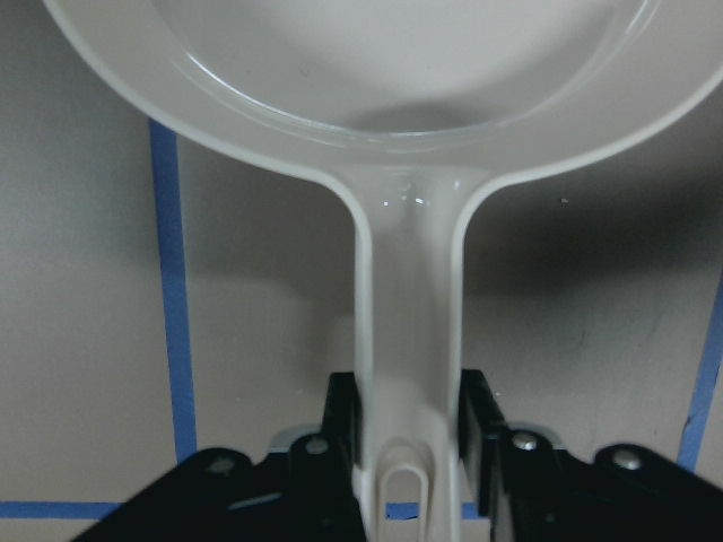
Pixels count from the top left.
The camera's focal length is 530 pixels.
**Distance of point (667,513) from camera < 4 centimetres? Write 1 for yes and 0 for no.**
0

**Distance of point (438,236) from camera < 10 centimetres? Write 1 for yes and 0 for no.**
0

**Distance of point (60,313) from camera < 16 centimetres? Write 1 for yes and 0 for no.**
0

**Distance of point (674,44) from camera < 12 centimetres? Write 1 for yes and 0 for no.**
0

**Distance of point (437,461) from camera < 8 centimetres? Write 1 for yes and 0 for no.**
0

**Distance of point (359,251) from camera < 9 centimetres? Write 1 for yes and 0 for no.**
0

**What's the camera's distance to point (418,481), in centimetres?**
Approximately 17.3 centimetres.

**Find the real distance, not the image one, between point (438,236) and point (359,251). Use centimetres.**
Approximately 2.4 centimetres.

